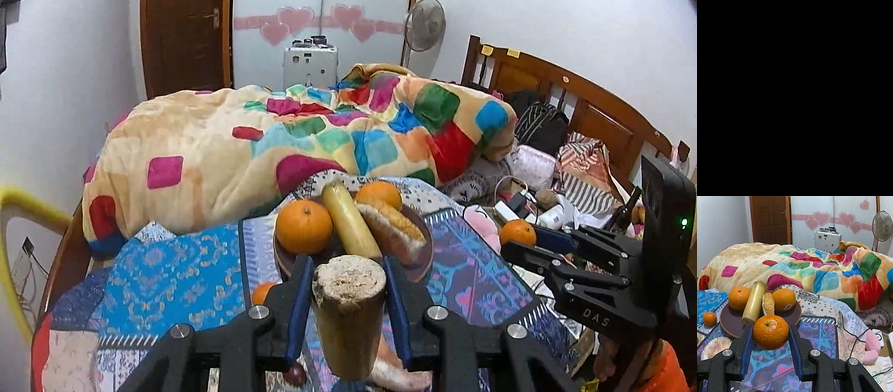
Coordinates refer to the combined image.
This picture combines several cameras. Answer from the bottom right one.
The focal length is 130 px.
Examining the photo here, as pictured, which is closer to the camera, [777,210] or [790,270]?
[790,270]

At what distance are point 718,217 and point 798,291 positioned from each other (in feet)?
6.46

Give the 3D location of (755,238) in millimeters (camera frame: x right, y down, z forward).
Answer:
(-859, -1275, 2647)

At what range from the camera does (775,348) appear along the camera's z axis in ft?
0.34

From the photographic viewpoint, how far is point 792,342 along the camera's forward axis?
0.09 meters

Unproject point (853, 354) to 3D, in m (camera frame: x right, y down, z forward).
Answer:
(0.211, 0.203, 0.377)

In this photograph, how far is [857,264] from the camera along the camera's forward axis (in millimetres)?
686

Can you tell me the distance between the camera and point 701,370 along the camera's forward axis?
0.168ft

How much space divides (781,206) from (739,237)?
1.09m

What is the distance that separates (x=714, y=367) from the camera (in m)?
0.05

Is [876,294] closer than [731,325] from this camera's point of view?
No

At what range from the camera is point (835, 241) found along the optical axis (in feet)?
5.14

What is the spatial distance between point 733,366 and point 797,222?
85.16 inches

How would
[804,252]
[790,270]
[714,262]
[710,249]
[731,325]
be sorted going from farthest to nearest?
1. [710,249]
2. [804,252]
3. [714,262]
4. [790,270]
5. [731,325]

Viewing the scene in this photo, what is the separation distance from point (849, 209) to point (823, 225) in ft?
1.77

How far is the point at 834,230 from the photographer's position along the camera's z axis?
1620 mm

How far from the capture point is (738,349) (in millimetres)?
75
